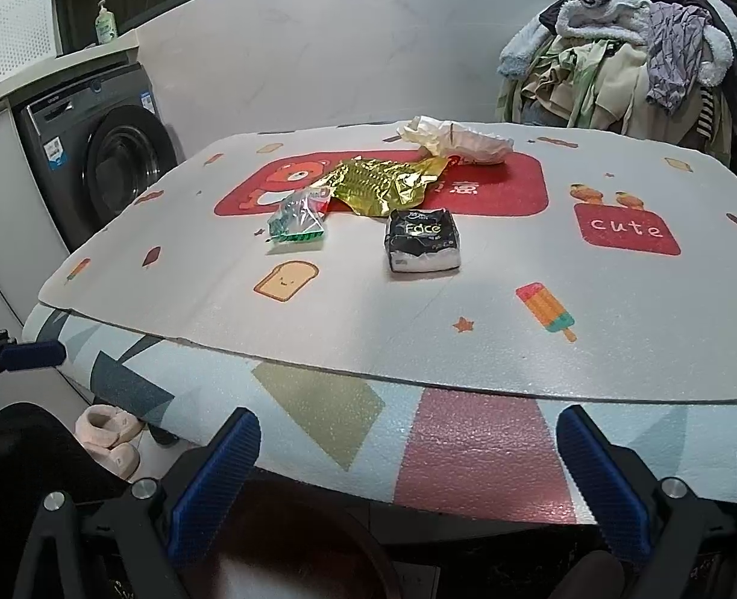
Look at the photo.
* **viewer distance to the black tissue pack at column 423, row 240 (inches):** 10.1
* **the washing machine at column 108, row 164 distance from lens (inches):** 38.4
* **sensor-to-bin at column 392, row 586 distance (inches):** 9.1
* **the gold foil wrapper at column 385, row 185 depth (inches):** 13.1
* **the patterned table mat at column 530, row 332 camera range (inches):** 7.8
* **the surface at column 296, row 431 distance to camera (inches):** 7.3
* **estimated depth of the surface at column 493, row 577 (inches):** 17.8
